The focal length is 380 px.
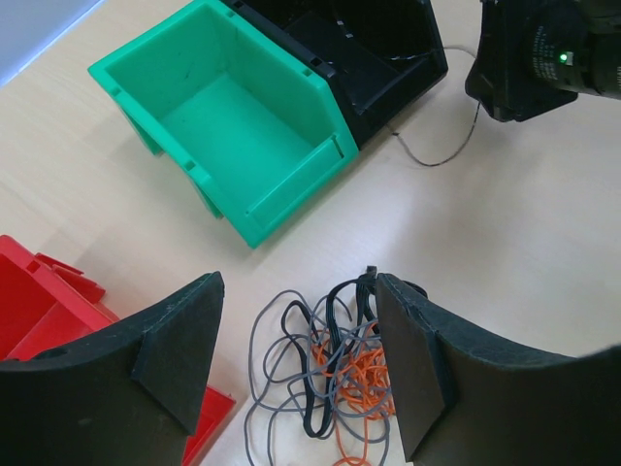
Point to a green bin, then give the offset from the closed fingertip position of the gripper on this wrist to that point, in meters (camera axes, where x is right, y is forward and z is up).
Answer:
[233, 126], offset (-0.070, 0.209, 0.122)

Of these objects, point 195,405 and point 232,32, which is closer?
point 195,405

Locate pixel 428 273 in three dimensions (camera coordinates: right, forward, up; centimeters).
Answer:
(9.3, 30.7, -2.8)

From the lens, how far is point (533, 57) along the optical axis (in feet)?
0.775

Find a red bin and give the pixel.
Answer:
[44,291]

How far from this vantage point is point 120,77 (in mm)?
299

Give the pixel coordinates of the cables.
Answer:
(354,379)

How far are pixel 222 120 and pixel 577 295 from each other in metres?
0.341

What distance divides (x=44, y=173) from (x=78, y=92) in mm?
94

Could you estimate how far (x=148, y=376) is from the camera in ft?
0.275

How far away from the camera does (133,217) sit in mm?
332

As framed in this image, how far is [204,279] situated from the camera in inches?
5.26

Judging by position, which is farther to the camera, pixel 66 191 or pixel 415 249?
pixel 66 191

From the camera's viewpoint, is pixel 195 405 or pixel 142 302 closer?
pixel 195 405

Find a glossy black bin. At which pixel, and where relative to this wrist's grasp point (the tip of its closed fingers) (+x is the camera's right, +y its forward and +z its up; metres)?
[388, 58], offset (0.081, 0.224, 0.194)

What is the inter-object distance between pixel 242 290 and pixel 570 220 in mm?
281

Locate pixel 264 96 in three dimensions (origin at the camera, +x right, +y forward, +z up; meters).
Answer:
(-0.045, 0.352, 0.132)

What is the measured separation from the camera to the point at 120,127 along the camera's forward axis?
36.5cm

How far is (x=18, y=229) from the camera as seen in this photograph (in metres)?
0.330

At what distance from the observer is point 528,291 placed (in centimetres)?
29.9

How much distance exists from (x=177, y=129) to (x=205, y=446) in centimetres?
27.2
